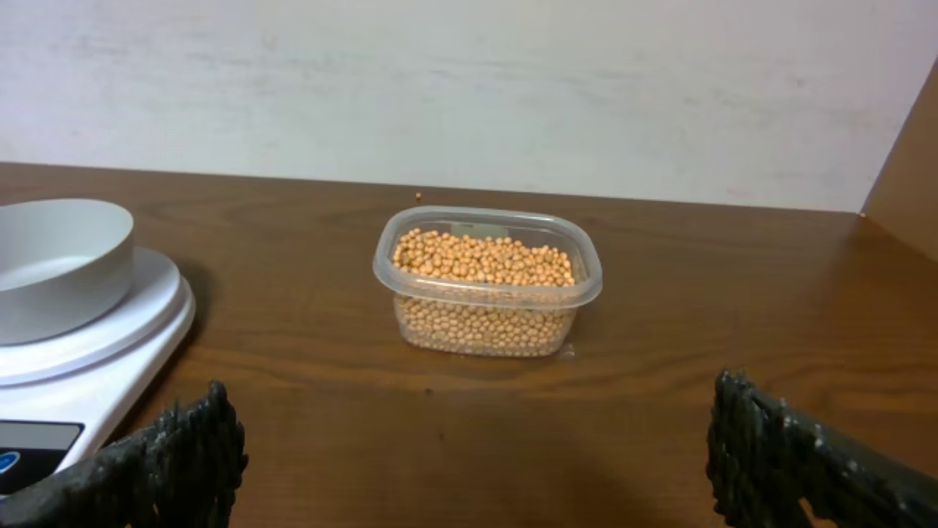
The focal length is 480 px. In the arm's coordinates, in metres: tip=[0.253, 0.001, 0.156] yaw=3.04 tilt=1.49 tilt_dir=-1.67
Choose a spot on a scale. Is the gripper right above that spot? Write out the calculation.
Scale: at (76, 376)
Where the gripper would land: below the image
Error right in the image ≈ -0.226 m
Error up in the image ≈ 0.145 m
Image right, in the arm's axes = (cos(yaw), sin(yaw)) = (cos(3.04), sin(3.04)) = (-0.995, 0.101)
Image up, in the arm's axes = (-sin(yaw), cos(yaw)) = (-0.101, -0.995)
Move = error right × image right + error up × image up = -0.226 × (-0.995, 0.101) + 0.145 × (-0.101, -0.995) = (0.210, -0.167) m
New position = tip + move = (0.253, 0.001) + (0.210, -0.167) = (0.463, -0.166) m
Distance to move = √(0.210² + (-0.167)²) = 0.268 m
Lined up (within 0.02 m)? 0.268 ≥ 0.02, so no
